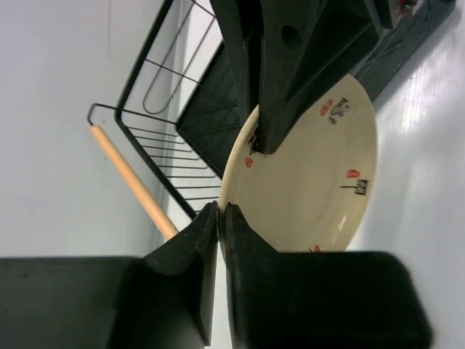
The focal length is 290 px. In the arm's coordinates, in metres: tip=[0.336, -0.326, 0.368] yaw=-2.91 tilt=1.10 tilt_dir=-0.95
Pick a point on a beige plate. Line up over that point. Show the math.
Beige plate: pixel (302, 195)
Going straight down, the gripper lands at: (267, 208)
Offset right in the image ≈ 0.006 m
Offset up in the image ≈ 0.008 m
Image right, in the arm's axes = (cos(yaw), sin(yaw)) = (cos(-2.91), sin(-2.91)) = (-0.973, -0.230)
Image up, in the arm's axes = (-sin(yaw), cos(yaw)) = (0.230, -0.973)
Move = offset right × image right + offset up × image up = 0.006 × (-0.973, -0.230) + 0.008 × (0.230, -0.973) = (-0.004, -0.009) m
Target = tip + move = (0.336, -0.326) + (-0.004, -0.009) = (0.332, -0.335) m
Length of the move = √((-0.004)² + (-0.009)²) = 0.010 m
Lined up before moving (within 0.02 m)? 0.010 < 0.02, so yes
